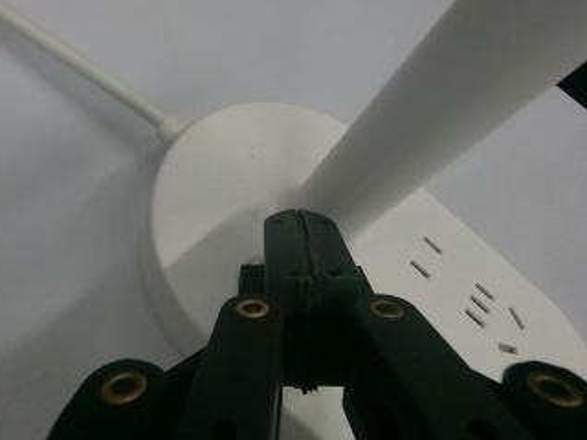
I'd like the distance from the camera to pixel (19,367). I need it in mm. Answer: 102
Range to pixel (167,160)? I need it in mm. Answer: 117
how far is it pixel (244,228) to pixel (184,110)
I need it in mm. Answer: 77
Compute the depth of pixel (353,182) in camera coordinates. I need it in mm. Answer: 92
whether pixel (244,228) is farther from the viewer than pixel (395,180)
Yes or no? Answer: yes
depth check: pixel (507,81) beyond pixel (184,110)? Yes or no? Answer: no
